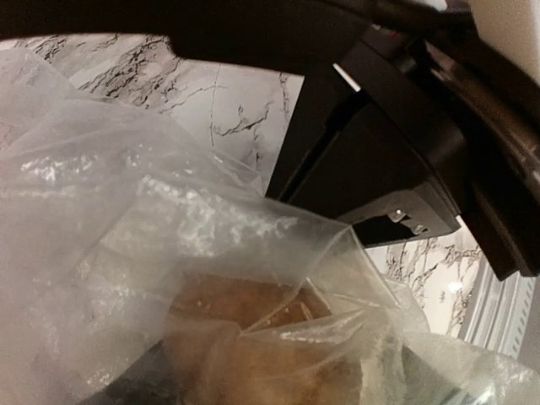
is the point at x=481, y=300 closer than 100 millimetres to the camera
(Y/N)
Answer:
N
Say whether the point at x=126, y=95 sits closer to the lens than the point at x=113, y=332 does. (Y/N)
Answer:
N
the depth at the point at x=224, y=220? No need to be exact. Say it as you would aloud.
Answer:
one hundred ten millimetres
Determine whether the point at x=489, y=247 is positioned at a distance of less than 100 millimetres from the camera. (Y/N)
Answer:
Y
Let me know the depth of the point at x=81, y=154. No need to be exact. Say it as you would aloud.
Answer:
one hundred one millimetres
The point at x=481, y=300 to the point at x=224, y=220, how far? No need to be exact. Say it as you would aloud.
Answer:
two hundred seven millimetres
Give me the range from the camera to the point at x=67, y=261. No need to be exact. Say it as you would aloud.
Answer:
ninety-one millimetres
